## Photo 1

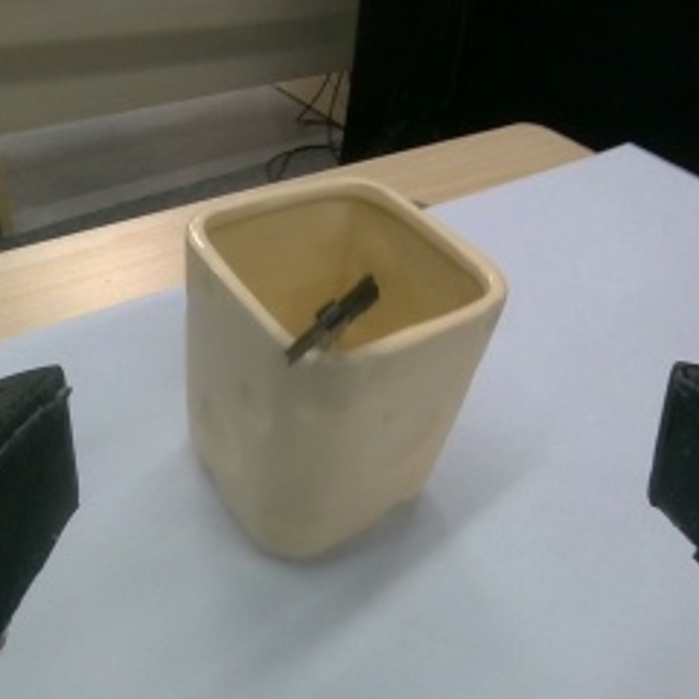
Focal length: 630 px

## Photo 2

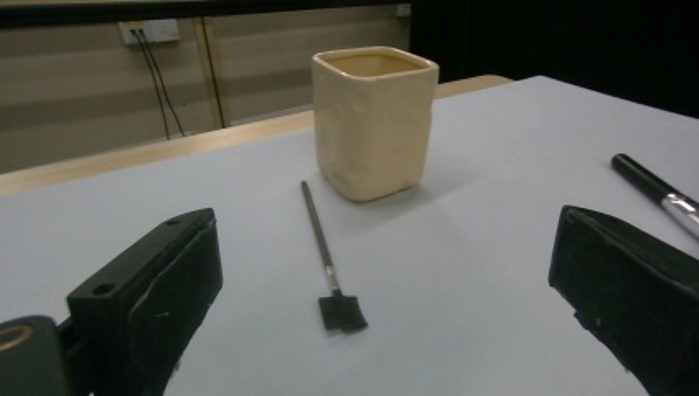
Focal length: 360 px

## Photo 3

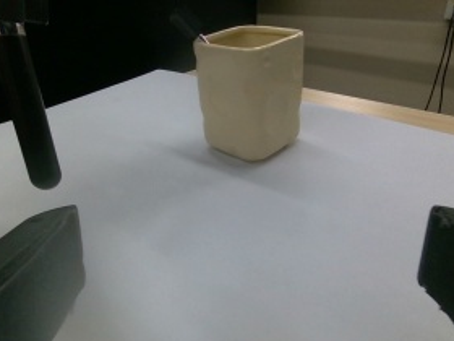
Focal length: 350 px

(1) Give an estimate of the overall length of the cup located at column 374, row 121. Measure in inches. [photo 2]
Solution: Approximately 5.3 in.
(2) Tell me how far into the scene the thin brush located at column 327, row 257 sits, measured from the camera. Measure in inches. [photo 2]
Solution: Around 9.9 in.
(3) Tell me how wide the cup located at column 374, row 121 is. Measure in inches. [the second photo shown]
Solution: Roughly 3.8 in.
